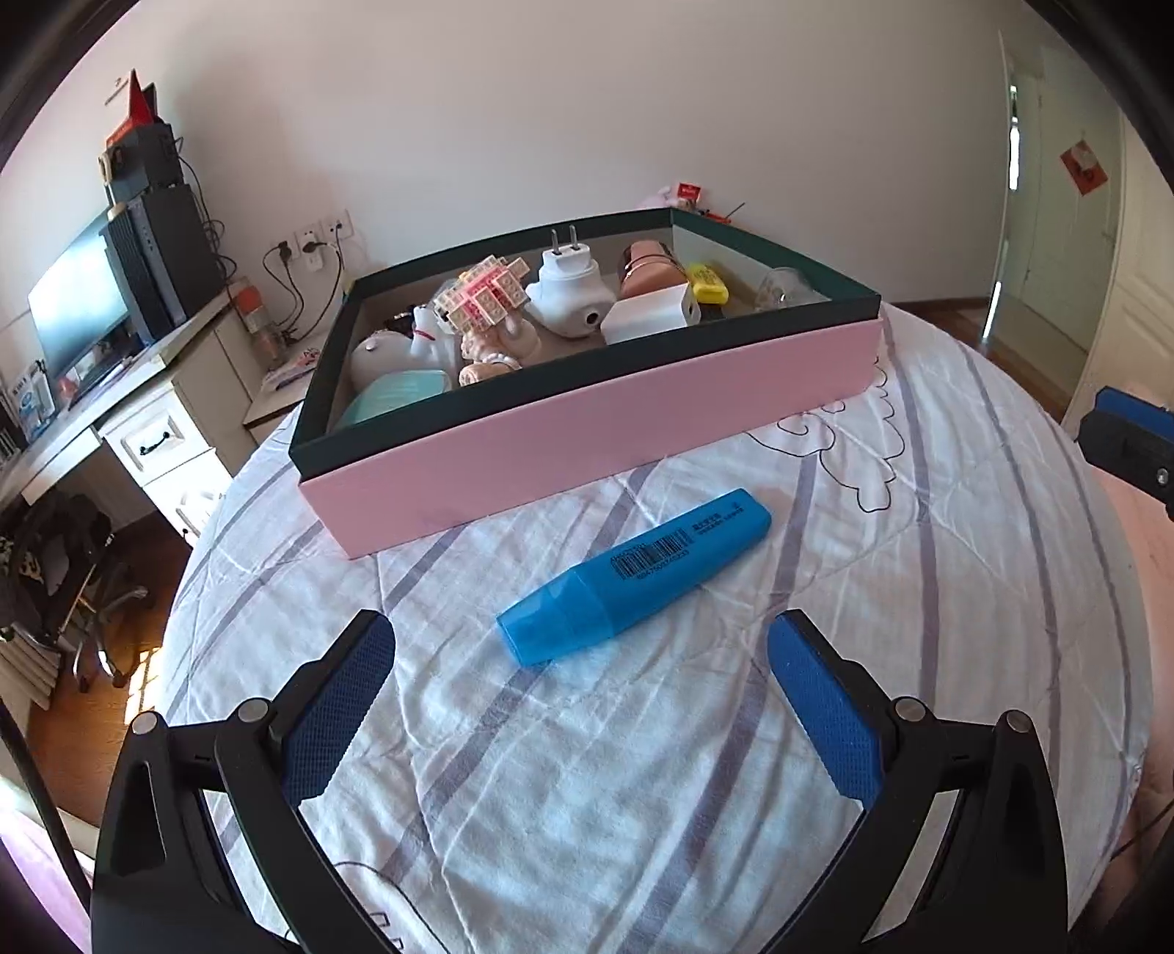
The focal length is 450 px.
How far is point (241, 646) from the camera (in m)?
0.142
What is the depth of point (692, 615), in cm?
13.9
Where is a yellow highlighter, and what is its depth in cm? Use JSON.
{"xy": [706, 282], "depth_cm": 25.6}
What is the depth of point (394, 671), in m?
0.134
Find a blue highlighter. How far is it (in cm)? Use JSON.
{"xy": [601, 597], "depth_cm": 13.3}
